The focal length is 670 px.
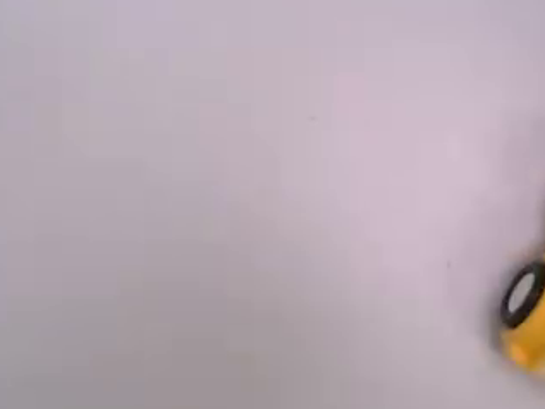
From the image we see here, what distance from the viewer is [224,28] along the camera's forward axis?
267 mm

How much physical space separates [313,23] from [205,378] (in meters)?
0.15

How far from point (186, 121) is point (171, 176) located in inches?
0.88

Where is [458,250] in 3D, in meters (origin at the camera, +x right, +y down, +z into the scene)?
(0.073, 0.018, 0.260)

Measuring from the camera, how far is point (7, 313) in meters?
0.26

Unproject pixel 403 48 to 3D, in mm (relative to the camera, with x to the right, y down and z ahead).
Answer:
(52, -62, 265)

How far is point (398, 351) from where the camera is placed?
258 millimetres

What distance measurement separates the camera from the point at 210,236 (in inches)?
10.32

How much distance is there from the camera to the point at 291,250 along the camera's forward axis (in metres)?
0.26

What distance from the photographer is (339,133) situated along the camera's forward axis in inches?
10.38

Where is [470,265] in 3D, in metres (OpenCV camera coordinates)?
(0.077, 0.024, 0.260)

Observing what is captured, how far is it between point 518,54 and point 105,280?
18.6 centimetres

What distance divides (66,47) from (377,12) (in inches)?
4.91

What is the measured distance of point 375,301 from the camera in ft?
0.85

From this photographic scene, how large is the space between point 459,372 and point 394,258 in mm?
50

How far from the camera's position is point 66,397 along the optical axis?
0.852 feet

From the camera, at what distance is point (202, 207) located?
263 millimetres

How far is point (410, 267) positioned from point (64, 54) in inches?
6.30
